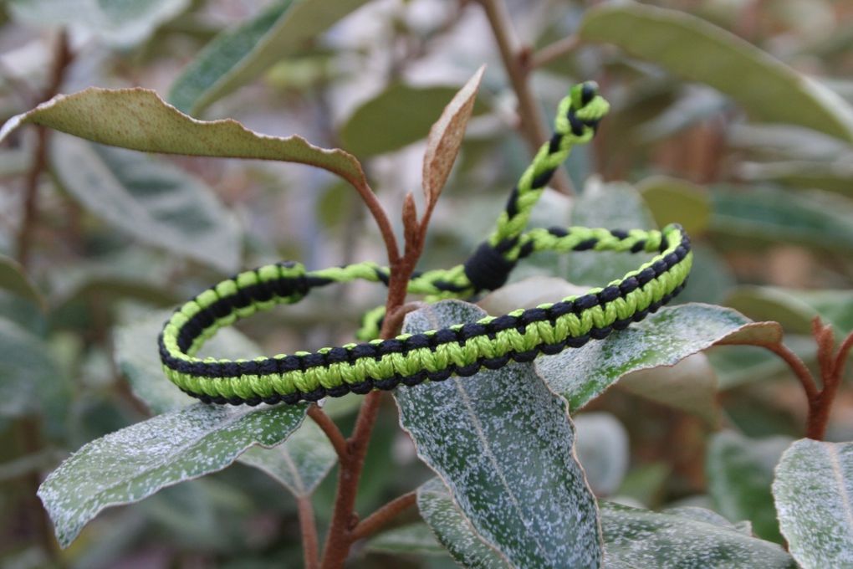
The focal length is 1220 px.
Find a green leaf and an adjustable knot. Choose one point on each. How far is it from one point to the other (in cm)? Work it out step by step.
Green leaf: at (159, 457), depth ~ 15.3 cm
Adjustable knot: at (487, 267), depth ~ 18.1 cm
Offset across the image ~ 4.9 cm
Depth offset = 18.1 - 15.3 = 2.8 cm
Straight-line distance = sqrt(offset across the image**2 + depth offset**2) = sqrt(4.9**2 + 2.8**2) = 5.6 cm
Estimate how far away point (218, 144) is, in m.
0.155
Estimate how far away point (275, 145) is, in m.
0.156
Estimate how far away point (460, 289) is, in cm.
18.5
